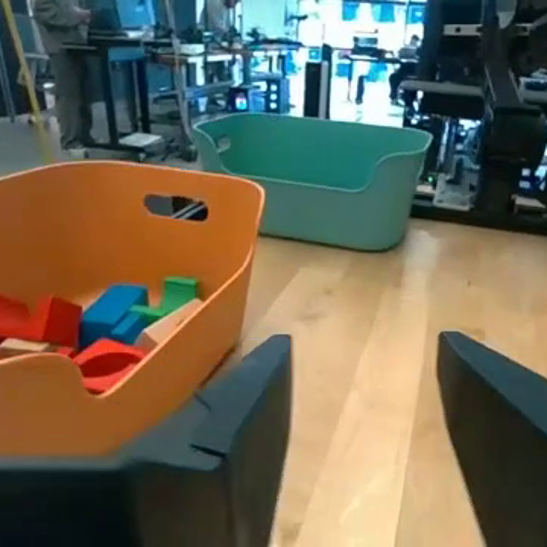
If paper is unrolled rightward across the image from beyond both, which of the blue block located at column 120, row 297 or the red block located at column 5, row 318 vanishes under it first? the red block
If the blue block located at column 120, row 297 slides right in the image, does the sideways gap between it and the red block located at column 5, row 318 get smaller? no
